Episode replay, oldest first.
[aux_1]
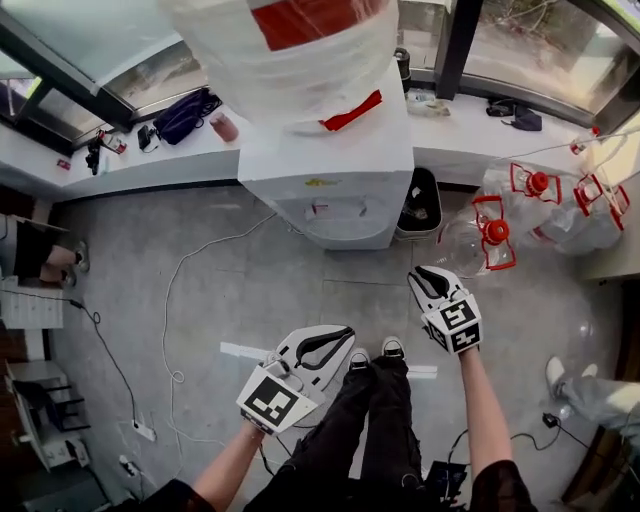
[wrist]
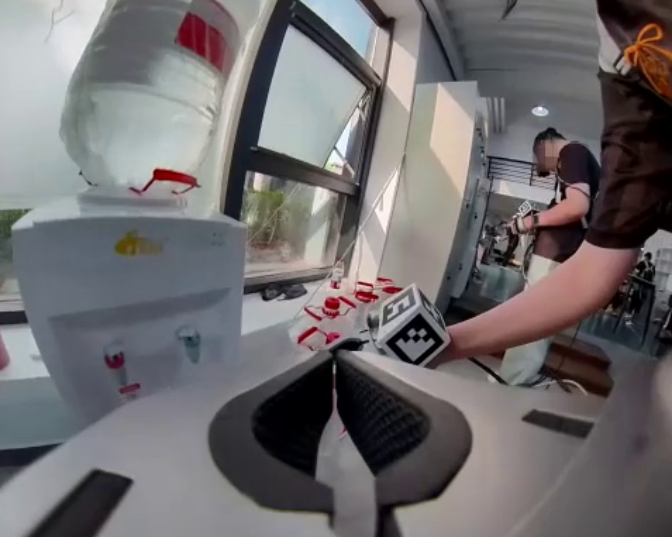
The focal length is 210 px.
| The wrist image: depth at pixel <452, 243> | 118.6 cm. |
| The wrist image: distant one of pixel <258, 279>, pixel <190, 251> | Pixel <258, 279>. |
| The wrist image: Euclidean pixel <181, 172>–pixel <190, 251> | 13.5 cm. |
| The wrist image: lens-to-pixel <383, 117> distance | 131.2 cm. |
